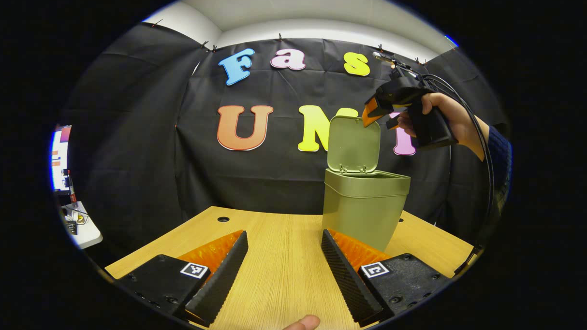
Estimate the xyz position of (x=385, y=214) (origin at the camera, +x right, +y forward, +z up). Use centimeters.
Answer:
(20.6, 28.2, -12.2)

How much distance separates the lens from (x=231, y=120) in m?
0.727

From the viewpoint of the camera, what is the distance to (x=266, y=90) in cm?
76.1

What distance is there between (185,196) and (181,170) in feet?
0.534

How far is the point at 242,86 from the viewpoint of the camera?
74.1 cm

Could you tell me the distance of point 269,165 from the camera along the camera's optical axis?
29.49 inches

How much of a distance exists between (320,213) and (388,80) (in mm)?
1067

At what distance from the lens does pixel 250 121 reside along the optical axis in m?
0.743

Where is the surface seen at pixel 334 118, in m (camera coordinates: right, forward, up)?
(0.123, 0.429, 0.157)

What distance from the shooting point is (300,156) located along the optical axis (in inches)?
30.33

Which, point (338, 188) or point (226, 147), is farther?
point (226, 147)

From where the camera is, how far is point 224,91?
0.724 meters

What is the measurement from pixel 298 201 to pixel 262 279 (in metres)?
0.526

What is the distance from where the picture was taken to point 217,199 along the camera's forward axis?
0.716 meters

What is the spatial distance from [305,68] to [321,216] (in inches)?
37.59

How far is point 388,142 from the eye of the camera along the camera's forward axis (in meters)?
0.733

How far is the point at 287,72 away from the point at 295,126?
407 millimetres

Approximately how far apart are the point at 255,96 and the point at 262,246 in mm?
799

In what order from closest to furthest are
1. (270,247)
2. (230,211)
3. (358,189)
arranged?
(358,189) < (270,247) < (230,211)

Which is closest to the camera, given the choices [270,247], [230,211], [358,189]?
[358,189]

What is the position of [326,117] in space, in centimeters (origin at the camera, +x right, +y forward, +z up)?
(18.1, 79.2, 29.3)

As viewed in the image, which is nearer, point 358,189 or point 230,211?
point 358,189
